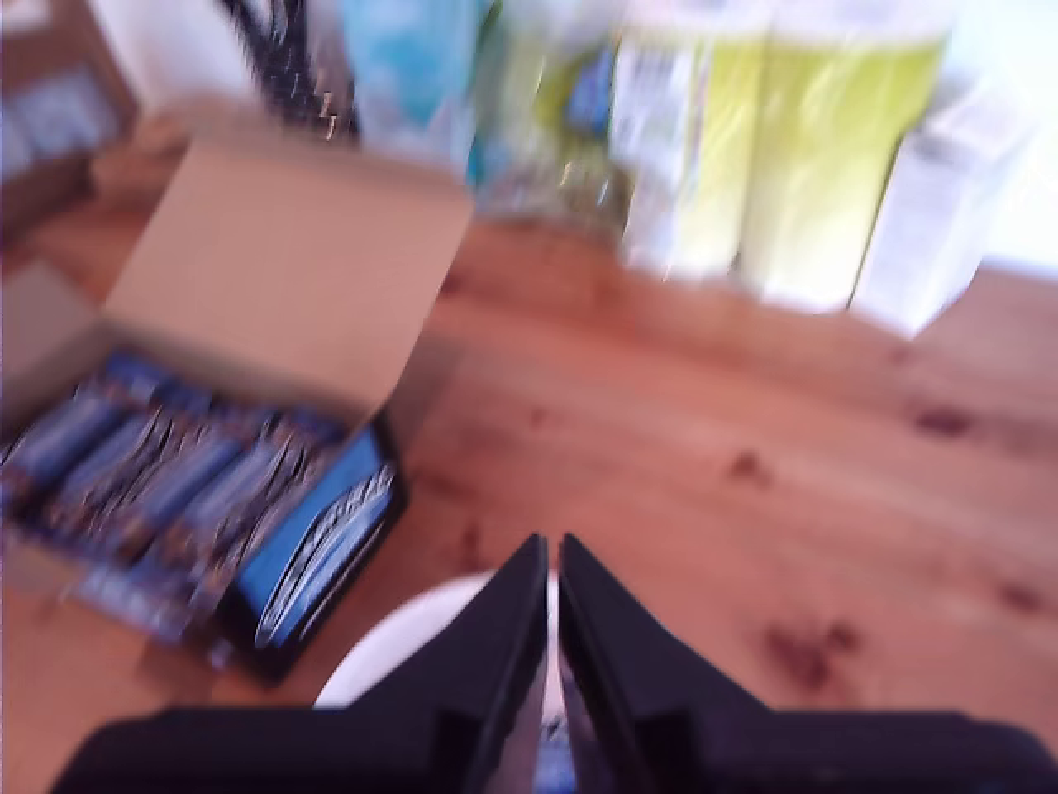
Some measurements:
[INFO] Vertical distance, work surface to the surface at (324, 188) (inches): 6
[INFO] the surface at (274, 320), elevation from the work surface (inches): 4
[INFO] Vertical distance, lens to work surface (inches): 15
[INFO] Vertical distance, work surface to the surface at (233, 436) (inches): 2
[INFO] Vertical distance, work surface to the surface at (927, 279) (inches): 2
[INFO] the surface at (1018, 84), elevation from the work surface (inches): 6
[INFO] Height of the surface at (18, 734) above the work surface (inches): 0
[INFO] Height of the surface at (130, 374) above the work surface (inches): 2
